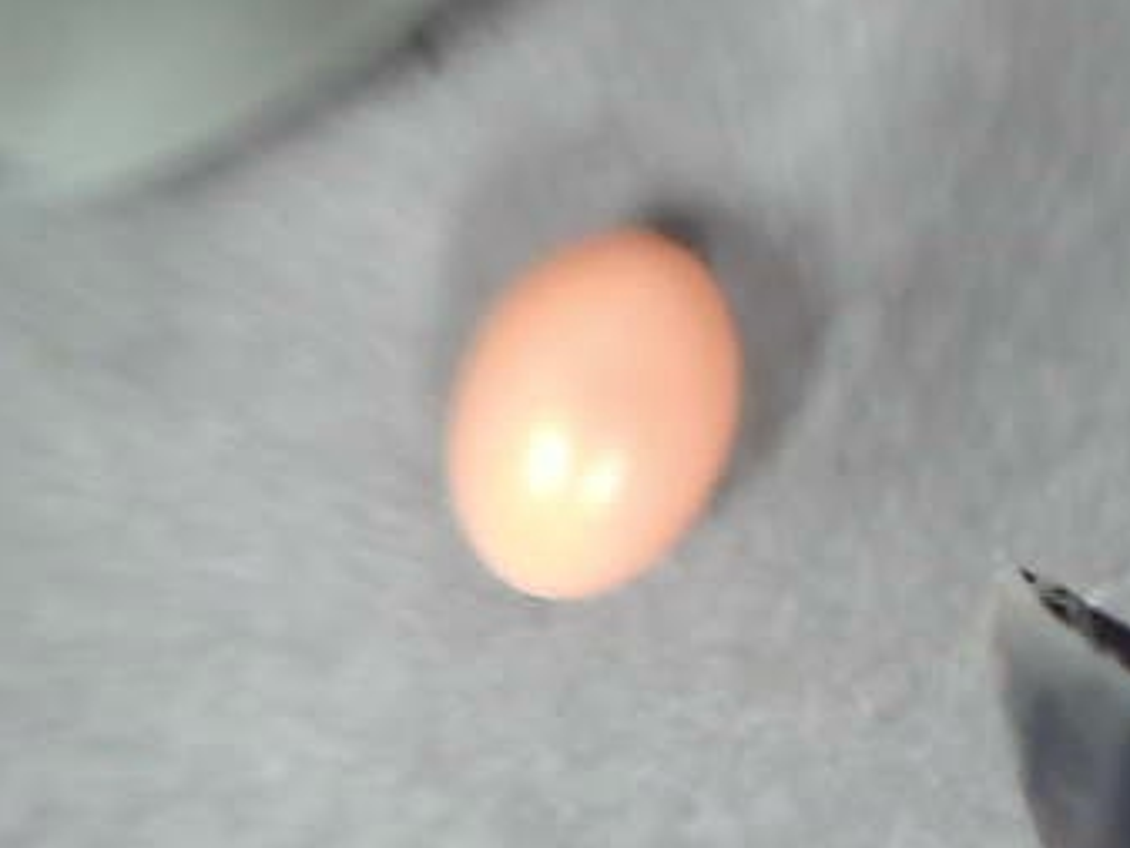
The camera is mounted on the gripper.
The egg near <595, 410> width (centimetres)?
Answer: 4.5 centimetres
